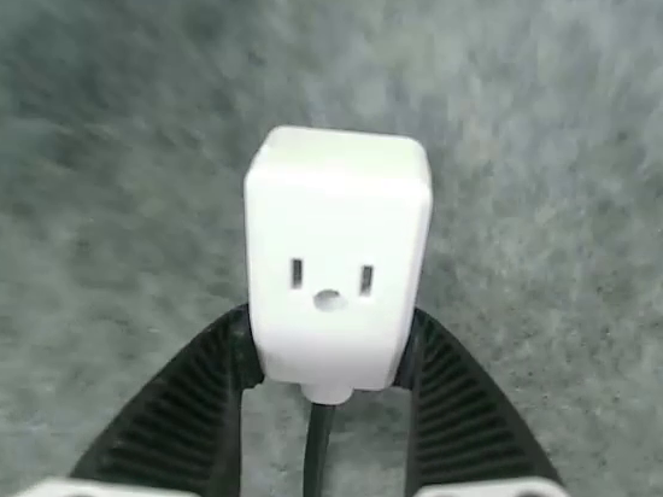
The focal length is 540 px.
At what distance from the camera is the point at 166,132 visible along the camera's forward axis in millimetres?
128

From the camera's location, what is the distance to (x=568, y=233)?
136mm

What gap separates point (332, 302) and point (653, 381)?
0.098 metres

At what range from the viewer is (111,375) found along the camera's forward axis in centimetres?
13.8

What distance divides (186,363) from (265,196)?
3.5cm

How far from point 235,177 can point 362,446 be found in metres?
0.077

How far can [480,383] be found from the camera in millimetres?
99

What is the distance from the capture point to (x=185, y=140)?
128mm

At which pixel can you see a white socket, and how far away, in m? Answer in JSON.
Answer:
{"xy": [336, 249], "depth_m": 0.098}

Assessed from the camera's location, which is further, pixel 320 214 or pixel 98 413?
pixel 98 413

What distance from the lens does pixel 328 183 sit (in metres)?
0.091

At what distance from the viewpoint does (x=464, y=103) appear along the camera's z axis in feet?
0.425

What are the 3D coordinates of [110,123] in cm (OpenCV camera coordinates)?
(-5.1, -2.9, 12.7)

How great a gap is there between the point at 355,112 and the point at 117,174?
2.26 inches

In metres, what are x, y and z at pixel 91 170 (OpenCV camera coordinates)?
(-0.055, -0.018, 0.129)

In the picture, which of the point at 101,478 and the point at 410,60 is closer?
the point at 101,478

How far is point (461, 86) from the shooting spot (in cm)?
12.9

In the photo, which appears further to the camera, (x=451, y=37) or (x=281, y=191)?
(x=451, y=37)
